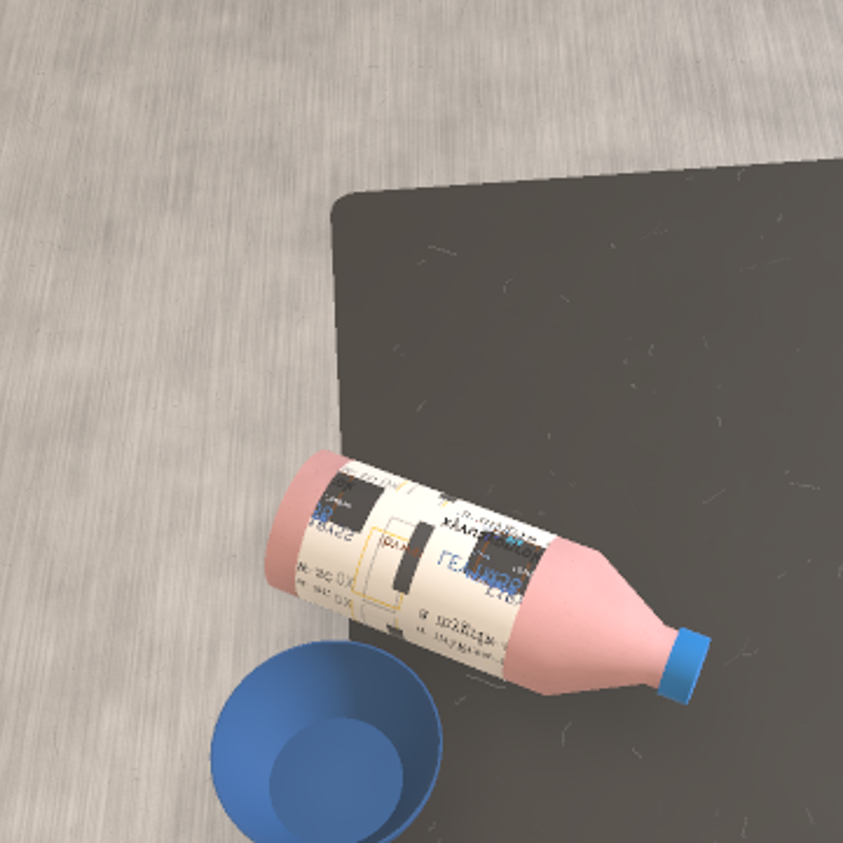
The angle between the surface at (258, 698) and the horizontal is 70 degrees.
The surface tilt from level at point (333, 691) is 60 degrees.
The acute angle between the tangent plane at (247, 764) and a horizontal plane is 61 degrees.
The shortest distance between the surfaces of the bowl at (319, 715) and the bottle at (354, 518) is 16mm.
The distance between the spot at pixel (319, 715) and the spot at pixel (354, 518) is 88mm.
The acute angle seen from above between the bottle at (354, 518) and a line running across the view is 25 degrees.
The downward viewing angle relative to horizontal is 56 degrees.
